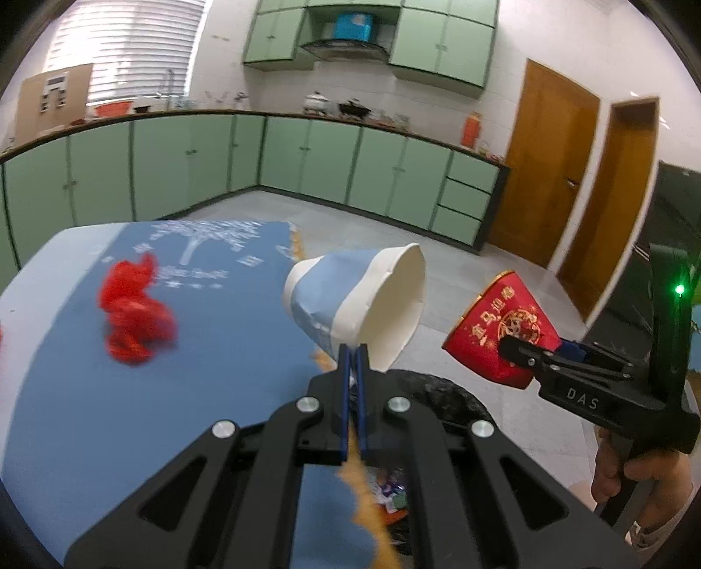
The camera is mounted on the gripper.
[INFO] proximity winner pixel (340, 296) vs the bin at (443, 398): pixel (340, 296)
[INFO] depth order the red cup at (500, 328) vs the blue-and-white paper cup at (357, 298) - farther: red cup
[INFO] pixel (574, 370) camera range (cm): 10.6
[INFO] the blue-and-white paper cup at (357, 298) / pixel (350, 268) distance (cm): 2.1
[INFO] the blue tablecloth at (219, 350) or pixel (352, 352) in front: pixel (352, 352)
[INFO] camera-nearest of pixel (318, 194) and pixel (350, 268): pixel (350, 268)
